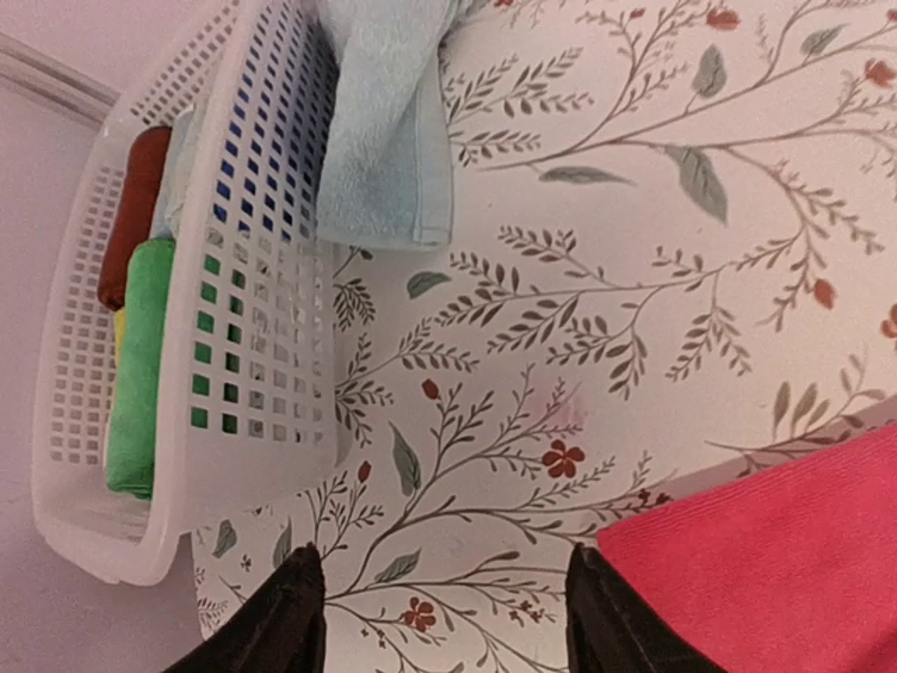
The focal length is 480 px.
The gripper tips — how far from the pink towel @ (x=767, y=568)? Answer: The fingertips are 10 centimetres from the pink towel @ (x=767, y=568).
